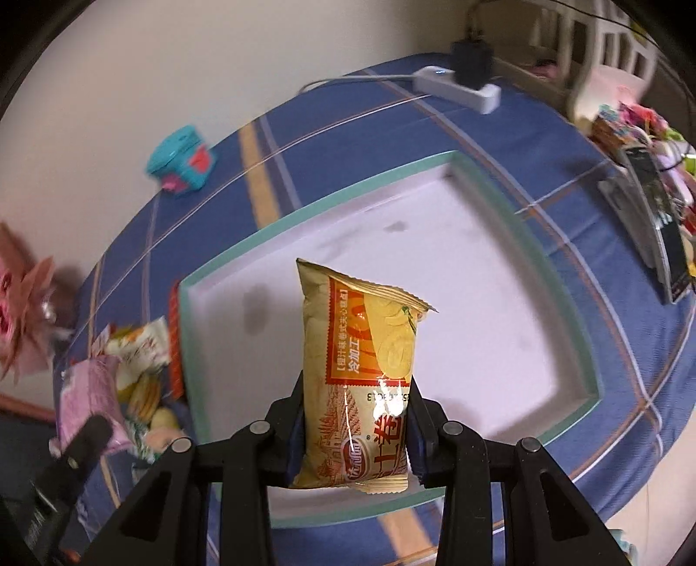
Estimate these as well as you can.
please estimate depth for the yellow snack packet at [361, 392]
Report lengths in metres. 0.085 m, roughly.
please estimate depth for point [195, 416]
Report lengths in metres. 0.183 m, roughly.
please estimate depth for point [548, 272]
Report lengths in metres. 0.151 m, roughly.
